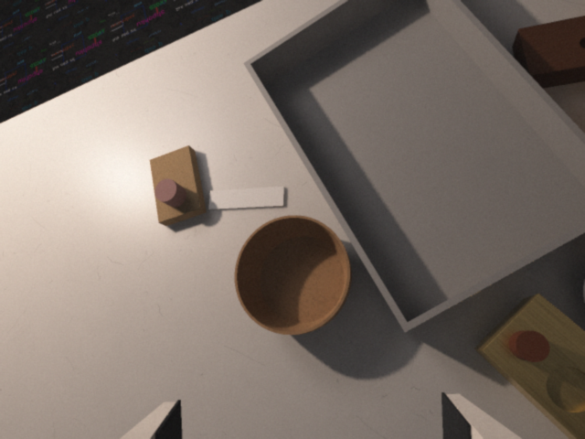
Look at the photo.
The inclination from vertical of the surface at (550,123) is 0°.
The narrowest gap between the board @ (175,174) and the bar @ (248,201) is 0.4 cm.
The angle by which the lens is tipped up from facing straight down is 21°.
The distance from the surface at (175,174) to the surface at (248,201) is 9.6 cm.
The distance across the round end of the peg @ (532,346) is 2.2 cm.
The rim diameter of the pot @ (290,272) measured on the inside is 10.7 cm.
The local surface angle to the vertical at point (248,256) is 5°.
